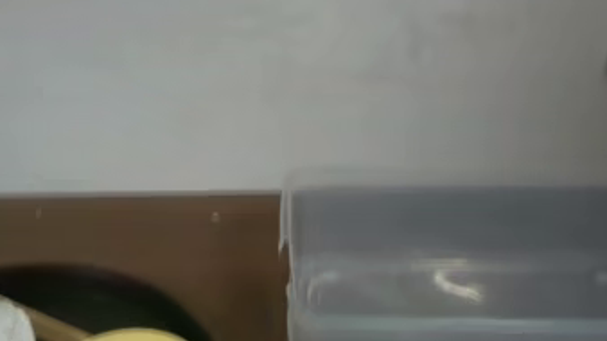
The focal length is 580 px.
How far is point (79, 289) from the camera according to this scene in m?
0.491

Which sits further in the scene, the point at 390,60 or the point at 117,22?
the point at 390,60

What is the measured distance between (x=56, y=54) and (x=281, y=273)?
12.59 inches

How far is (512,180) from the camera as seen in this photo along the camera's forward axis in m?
0.681

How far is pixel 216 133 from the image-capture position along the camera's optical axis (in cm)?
63.0

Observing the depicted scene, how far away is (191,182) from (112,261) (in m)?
0.145

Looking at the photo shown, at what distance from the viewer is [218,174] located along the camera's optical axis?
2.148 feet

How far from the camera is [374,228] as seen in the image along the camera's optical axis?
0.531m

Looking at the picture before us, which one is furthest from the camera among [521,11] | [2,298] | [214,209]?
[214,209]

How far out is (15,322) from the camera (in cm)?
40.2

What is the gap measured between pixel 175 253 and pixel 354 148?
0.744 feet

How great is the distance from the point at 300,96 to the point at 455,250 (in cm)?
21.3

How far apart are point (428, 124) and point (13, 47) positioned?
1.452 feet

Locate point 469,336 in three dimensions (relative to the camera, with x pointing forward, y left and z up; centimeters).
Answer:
(34.7, -9.1, -9.3)

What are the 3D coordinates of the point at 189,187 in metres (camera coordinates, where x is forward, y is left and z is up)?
(0.660, 0.132, -0.020)

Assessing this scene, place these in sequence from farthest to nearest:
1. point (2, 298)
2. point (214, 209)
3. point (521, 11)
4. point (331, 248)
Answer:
point (214, 209), point (521, 11), point (331, 248), point (2, 298)

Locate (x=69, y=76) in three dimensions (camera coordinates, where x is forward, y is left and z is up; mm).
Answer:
(586, 247, 100)

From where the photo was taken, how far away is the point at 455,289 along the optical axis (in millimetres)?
524

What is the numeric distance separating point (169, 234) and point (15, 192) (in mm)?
216

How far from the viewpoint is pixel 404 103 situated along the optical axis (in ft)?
2.061

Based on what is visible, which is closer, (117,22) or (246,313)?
(246,313)

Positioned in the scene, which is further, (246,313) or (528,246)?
(528,246)

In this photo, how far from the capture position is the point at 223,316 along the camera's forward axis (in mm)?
486
